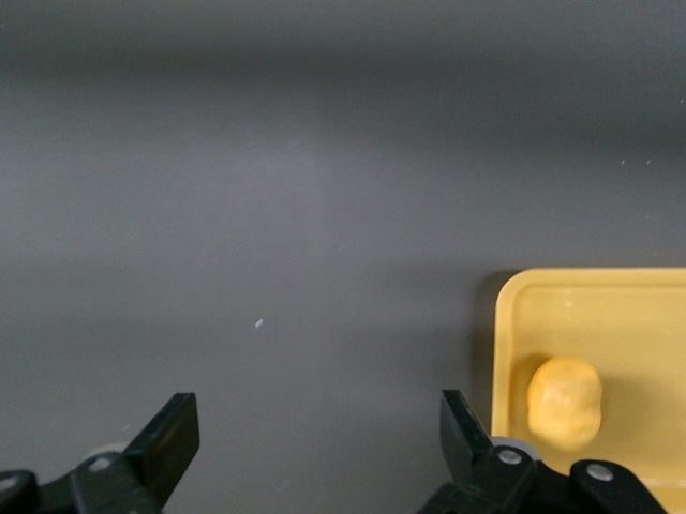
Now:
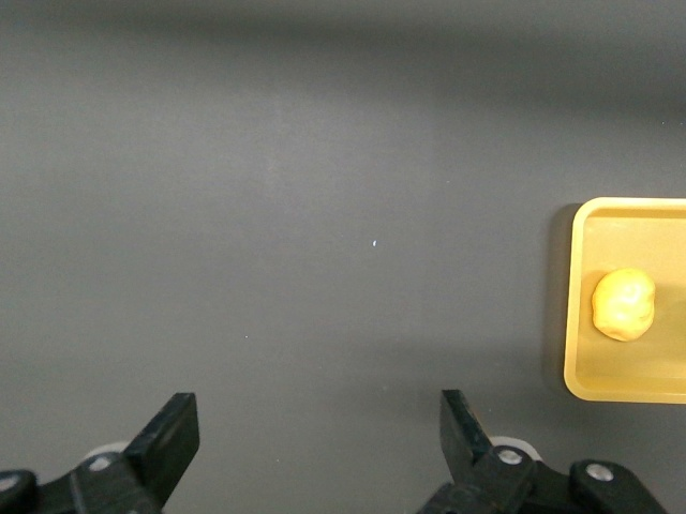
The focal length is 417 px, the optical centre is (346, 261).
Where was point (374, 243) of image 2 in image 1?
[258, 323]
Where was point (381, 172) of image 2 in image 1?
[259, 239]
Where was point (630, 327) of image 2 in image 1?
[569, 437]
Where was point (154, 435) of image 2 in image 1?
on the gripper
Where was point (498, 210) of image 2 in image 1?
[407, 281]
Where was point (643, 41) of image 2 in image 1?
[592, 51]
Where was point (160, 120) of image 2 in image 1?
[1, 186]
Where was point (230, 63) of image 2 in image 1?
[72, 113]
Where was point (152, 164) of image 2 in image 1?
out of view
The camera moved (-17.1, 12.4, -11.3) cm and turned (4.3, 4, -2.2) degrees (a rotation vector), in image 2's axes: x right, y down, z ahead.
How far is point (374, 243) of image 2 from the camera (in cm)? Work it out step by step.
Match in image 1: (258, 323)
Lens distortion: small
Without the rotation = (258, 323) rotated by (-4.3, -4, 2.2) degrees = (223, 353)
Shift in x = 223 - 374 = -151 px
Pixels from centre = 223 - 346 = -123 px
Depth = (focal length * move right - pixels from centre * move ahead) / shift = (417 * (-17.1) - (-123) * (-11.3)) / (-151) = (-7130.7 - 1389.9) / (-151) = -8520.6 / (-151) = 56.4 cm
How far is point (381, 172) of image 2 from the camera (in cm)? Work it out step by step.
Match in image 1: (259, 239)
Lens distortion: small
Without the rotation = (259, 239) rotated by (-4.3, -4, 2.2) degrees = (229, 266)
Shift in x = 229 - 381 = -152 px
Pixels from centre = 229 - 346 = -117 px
Depth = (focal length * move right - pixels from centre * move ahead) / shift = (417 * (-17.1) - (-117) * (-11.3)) / (-152) = (-7130.7 - 1322.1) / (-152) = -8452.8 / (-152) = 55.6 cm
